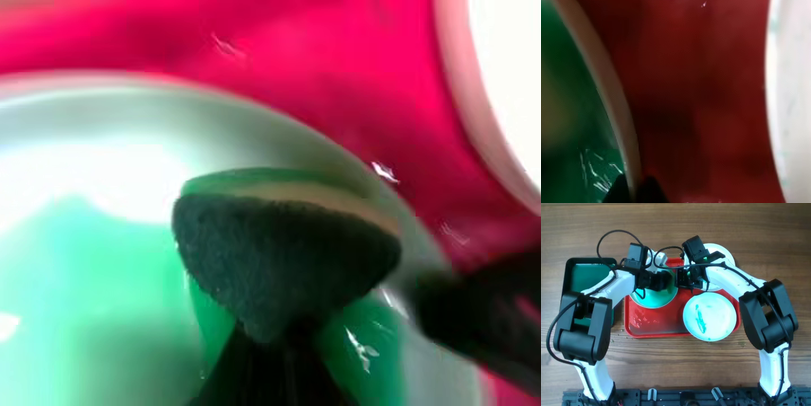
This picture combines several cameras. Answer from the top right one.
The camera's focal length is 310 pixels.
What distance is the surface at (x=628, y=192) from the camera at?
3.2in
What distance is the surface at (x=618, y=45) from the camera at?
3.5in
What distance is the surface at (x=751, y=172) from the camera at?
3.5in
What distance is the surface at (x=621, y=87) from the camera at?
3.8in
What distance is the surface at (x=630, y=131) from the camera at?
3.8in
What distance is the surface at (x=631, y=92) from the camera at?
3.7in
